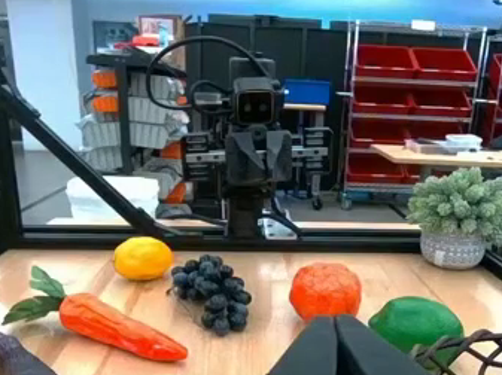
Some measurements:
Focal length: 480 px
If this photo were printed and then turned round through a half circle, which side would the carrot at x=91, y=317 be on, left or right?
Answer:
right
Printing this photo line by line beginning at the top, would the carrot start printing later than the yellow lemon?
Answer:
yes
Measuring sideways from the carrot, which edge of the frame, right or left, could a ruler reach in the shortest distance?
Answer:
left
